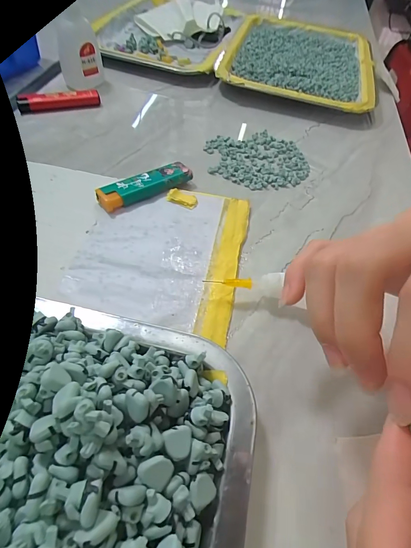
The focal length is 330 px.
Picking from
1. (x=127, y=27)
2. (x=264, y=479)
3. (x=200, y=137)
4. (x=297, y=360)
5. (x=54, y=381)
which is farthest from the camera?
(x=127, y=27)

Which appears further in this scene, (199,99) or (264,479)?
(199,99)

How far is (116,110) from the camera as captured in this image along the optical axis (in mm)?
356

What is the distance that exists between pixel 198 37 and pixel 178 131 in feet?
0.805

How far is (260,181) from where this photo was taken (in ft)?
0.964

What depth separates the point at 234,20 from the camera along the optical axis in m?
0.559

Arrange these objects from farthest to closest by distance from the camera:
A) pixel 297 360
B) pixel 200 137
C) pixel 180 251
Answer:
pixel 200 137 > pixel 180 251 > pixel 297 360

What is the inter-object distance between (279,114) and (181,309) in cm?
28.0

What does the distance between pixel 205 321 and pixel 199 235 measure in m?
0.071

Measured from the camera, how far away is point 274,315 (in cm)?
21.3

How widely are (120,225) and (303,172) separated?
0.580ft

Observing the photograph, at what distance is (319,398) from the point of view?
182 mm

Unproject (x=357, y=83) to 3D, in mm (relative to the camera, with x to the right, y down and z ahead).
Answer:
(192, -240, 419)

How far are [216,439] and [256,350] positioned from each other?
2.53 inches

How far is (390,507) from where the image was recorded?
0.320ft

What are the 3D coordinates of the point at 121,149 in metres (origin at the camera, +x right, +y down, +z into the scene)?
(-0.079, -0.117, 0.311)

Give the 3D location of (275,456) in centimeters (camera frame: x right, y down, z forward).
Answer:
(3.4, 8.8, 16.1)

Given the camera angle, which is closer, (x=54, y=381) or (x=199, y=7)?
(x=54, y=381)

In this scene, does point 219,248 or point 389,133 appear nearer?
point 219,248

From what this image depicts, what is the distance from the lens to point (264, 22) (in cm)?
53.4

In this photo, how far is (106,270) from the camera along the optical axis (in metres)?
0.218

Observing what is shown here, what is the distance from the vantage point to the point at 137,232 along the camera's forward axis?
0.793 ft

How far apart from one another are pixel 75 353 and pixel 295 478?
0.119 m
